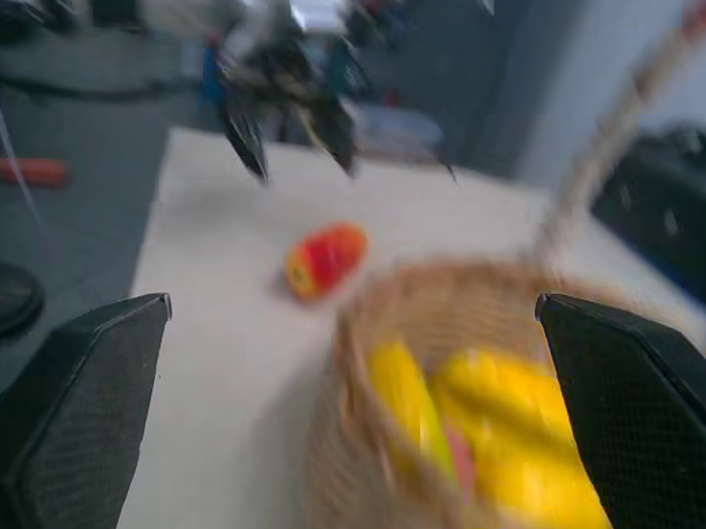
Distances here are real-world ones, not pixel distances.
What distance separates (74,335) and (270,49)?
34.4 centimetres

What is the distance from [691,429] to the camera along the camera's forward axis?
6.4cm

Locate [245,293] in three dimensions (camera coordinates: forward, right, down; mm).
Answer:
(420, -85, 22)

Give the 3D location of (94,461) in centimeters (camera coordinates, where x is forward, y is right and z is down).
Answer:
(6.7, -3.3, 2.5)

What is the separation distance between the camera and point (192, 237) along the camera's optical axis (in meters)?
0.470

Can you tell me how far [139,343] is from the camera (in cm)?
8.5

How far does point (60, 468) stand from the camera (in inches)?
2.30

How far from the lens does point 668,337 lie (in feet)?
0.248

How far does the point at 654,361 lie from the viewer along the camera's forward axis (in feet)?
0.239

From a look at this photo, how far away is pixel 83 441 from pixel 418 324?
258mm

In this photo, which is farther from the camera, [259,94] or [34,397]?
[259,94]

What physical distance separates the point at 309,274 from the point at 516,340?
0.500 ft

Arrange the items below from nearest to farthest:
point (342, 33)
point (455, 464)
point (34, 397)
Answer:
point (34, 397) → point (455, 464) → point (342, 33)

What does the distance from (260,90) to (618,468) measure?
0.369 m

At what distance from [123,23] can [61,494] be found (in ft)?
1.255

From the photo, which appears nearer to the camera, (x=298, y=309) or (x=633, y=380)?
(x=633, y=380)

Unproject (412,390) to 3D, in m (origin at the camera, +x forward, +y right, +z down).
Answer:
(0.232, 0.025, 0.054)

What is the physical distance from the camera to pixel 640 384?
0.243 feet

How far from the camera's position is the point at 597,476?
0.270 ft

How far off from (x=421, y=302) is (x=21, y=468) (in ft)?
0.859

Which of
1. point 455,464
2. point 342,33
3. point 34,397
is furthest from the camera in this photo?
point 342,33

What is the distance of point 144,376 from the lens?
0.088 meters
